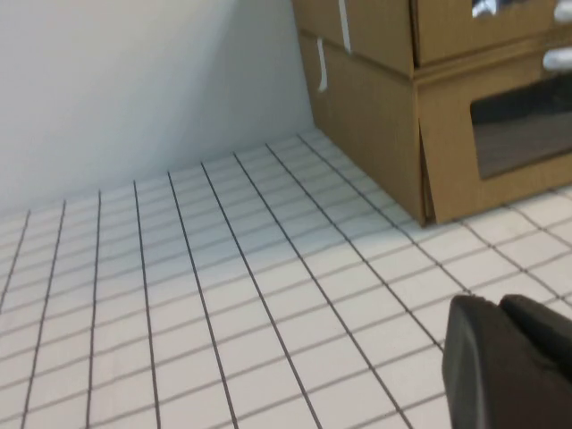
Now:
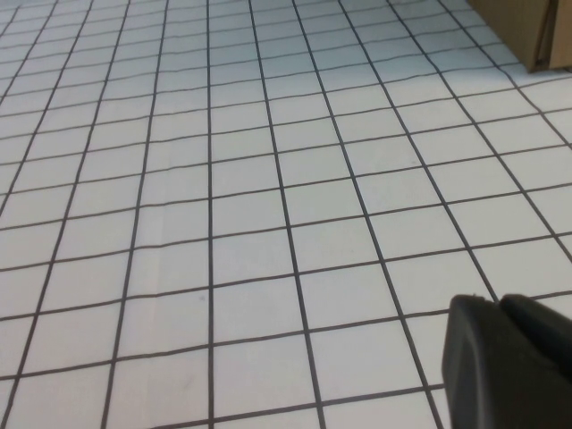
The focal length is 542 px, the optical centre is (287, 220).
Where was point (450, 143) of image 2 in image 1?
[368, 306]
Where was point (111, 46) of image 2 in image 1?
[49, 261]
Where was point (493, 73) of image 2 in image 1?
[393, 233]
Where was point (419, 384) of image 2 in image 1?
out of view
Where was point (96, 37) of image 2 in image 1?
[35, 254]
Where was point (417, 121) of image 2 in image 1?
[336, 288]
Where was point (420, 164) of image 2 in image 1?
[344, 332]
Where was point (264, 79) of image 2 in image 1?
[196, 271]
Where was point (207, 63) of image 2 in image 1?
[142, 263]
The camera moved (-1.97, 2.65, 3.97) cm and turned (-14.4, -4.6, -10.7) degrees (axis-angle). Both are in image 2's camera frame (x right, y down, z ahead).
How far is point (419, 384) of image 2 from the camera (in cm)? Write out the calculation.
Match in image 1: out of view, so can't triangulate
Depth ~ 23.6 cm
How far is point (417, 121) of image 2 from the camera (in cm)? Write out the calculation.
Match in image 1: (336, 288)
Lens distortion: small
Corrected for the turn = (336, 288) rotated by (14.4, 4.6, 10.7) degrees = (379, 164)
Disparity in y = 164 - 121 = 43 px
Pixels from centre = 164 - 220 = -56 px
Depth = (focal length * move down - pixels from centre * move ahead) / disparity = (542 * 2.65 - (-56) * 3.97) / 43 = (1436.3 - (-222.32)) / 43 = 1658.62 / 43 = 38.6 cm
